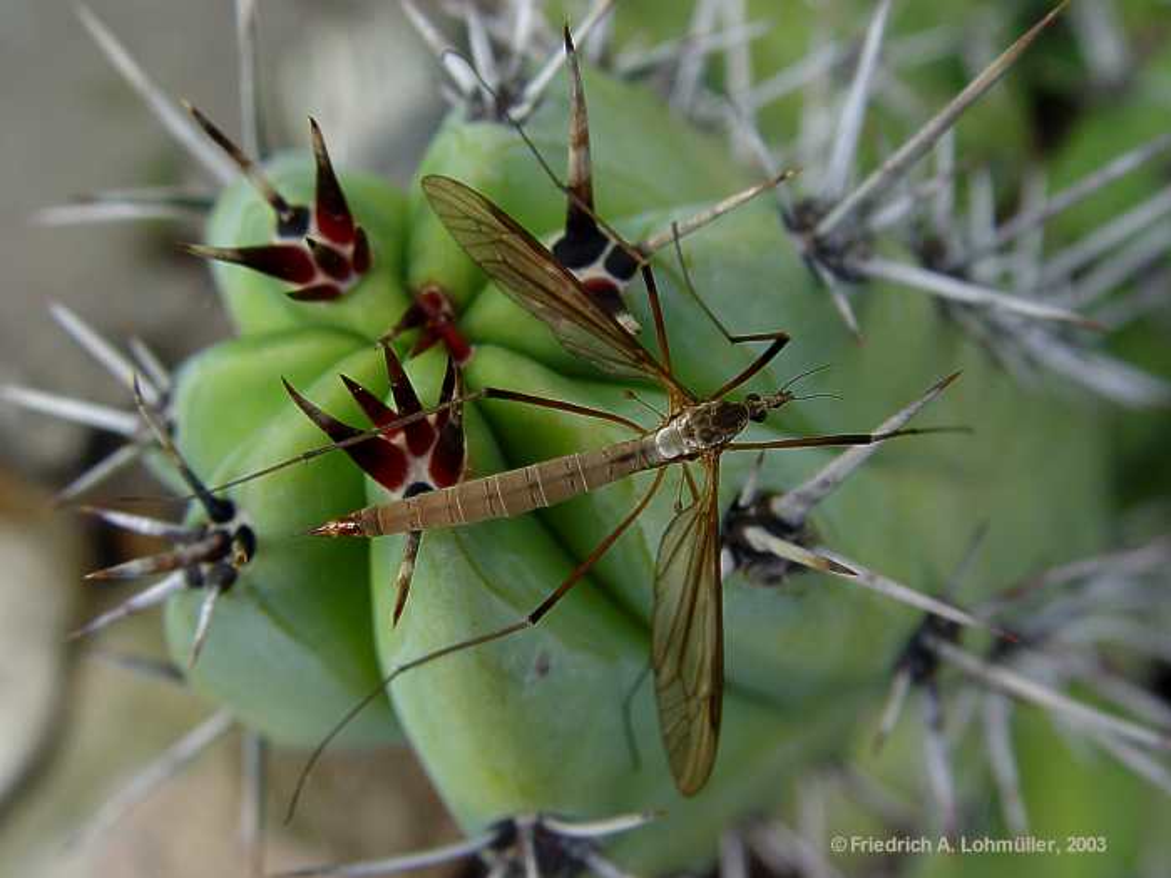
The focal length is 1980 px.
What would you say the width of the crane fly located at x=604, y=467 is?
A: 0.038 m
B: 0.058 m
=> A
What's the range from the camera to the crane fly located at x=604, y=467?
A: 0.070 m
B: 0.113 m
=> B
